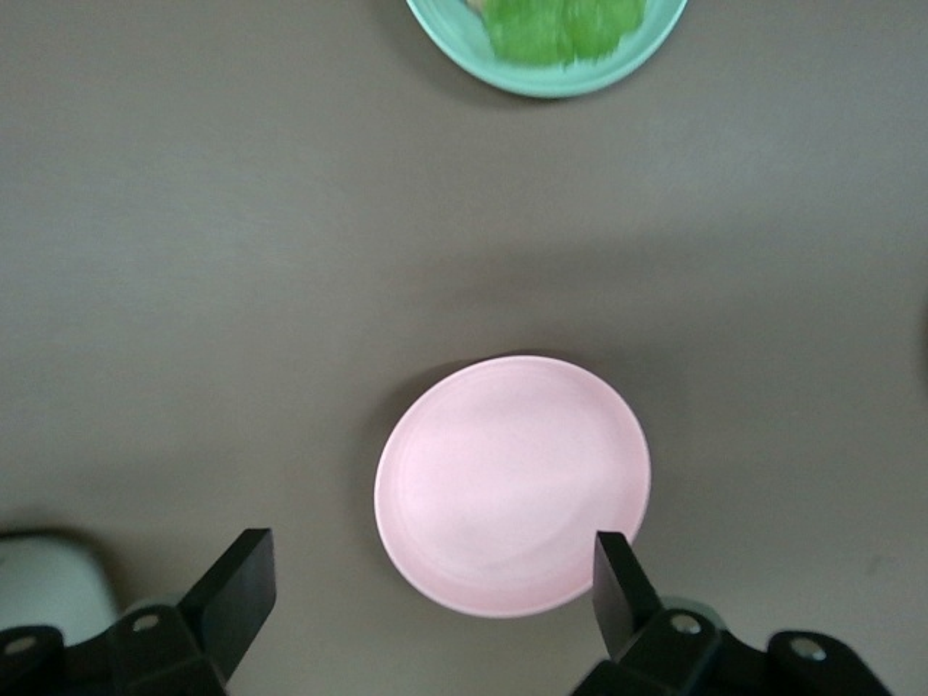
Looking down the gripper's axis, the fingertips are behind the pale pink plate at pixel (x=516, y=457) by 239 millimeters.
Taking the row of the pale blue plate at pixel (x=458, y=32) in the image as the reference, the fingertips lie below it.
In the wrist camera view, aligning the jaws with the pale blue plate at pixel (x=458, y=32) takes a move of 4 millimeters right and 239 millimeters up.
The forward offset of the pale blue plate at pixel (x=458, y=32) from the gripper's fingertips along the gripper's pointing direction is 193 millimeters.
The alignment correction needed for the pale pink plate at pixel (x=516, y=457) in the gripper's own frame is 45 millimeters right and 33 millimeters down.
